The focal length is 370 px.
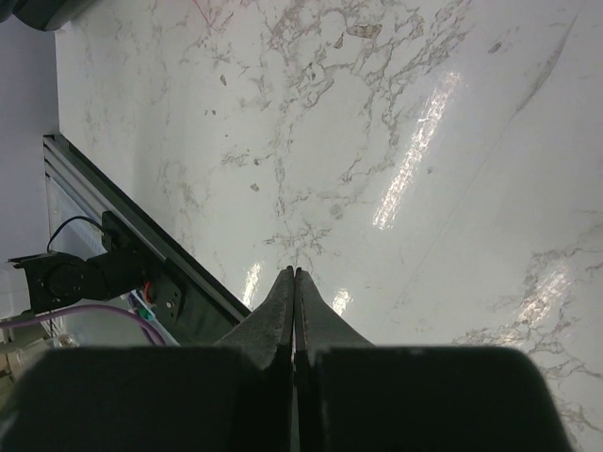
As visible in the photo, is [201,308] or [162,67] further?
[201,308]

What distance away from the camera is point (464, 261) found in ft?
0.83

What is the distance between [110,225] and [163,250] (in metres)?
0.12

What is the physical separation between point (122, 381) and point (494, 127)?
24.1 cm

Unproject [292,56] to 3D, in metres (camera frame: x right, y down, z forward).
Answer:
(-0.006, -0.135, 0.292)

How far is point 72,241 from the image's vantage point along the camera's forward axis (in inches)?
26.98

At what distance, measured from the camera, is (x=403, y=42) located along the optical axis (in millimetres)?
238

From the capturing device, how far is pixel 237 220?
1.266ft

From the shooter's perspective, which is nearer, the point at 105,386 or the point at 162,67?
the point at 105,386

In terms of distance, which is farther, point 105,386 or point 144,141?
point 144,141

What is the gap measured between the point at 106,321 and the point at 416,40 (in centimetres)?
68.9

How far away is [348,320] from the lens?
0.33 meters

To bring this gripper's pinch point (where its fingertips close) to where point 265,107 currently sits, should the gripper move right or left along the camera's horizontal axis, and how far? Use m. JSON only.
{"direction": "left", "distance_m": 0.028}

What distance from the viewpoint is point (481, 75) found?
21.6cm

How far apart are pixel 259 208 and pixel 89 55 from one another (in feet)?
1.09

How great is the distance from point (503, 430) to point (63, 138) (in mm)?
738

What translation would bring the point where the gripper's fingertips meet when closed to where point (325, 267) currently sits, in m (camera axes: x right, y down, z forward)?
(0.025, 0.016, 0.181)

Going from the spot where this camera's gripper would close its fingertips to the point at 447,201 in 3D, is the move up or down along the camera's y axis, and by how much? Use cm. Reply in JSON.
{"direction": "up", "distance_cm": 3.8}

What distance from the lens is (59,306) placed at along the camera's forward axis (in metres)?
0.42

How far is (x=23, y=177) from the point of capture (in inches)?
25.67

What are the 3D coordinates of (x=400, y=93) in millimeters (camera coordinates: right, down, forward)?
(68, -90, 248)

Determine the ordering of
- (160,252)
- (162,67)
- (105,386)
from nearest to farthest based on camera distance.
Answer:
(105,386), (162,67), (160,252)

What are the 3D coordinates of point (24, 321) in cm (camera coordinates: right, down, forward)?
(-29.9, 10.3, 39.5)

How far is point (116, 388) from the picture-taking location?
3.2 cm

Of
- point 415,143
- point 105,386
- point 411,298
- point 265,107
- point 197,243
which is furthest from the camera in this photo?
point 197,243

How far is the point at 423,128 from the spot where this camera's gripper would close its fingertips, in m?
0.15

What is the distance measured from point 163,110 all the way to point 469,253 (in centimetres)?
34.9
